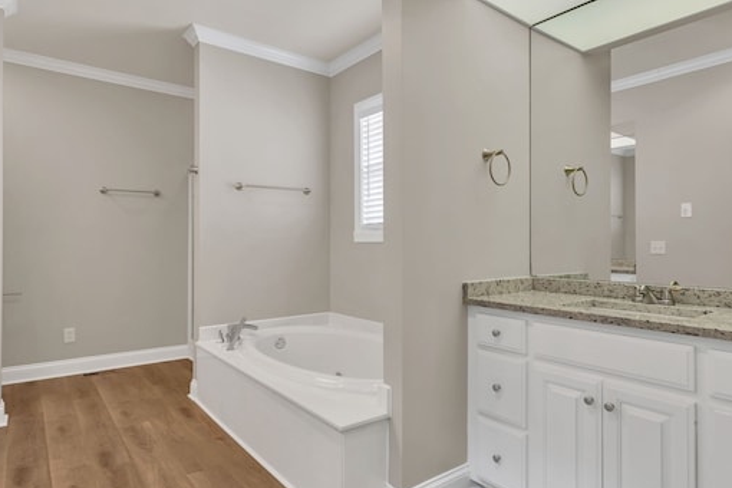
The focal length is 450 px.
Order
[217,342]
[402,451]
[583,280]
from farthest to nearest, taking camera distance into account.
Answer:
[217,342], [583,280], [402,451]

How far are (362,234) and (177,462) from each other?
191 centimetres

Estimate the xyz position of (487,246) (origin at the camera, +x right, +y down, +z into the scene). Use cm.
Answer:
(56, 1, 214)

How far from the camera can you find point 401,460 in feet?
5.96

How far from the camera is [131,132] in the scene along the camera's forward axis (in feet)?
12.9

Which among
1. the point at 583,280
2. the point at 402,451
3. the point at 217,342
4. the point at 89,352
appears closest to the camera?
the point at 402,451

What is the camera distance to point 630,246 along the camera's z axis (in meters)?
2.08

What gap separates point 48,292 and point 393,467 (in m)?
3.21

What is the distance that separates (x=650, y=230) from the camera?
6.67ft

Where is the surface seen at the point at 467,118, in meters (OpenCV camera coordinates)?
(0.45, -0.56, 2.04)

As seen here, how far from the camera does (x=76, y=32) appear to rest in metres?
3.05

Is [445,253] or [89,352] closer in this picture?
[445,253]

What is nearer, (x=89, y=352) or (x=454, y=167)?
(x=454, y=167)

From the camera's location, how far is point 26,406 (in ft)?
9.65

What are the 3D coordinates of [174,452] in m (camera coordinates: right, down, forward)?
(-1.01, 1.10, 2.37)

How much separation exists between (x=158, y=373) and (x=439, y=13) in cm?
340

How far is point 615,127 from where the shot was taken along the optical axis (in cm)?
215

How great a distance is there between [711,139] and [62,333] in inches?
173

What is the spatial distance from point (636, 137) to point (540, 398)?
124 centimetres

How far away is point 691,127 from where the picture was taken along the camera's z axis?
1932mm

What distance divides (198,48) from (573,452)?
3.19m

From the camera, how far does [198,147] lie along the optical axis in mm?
3084
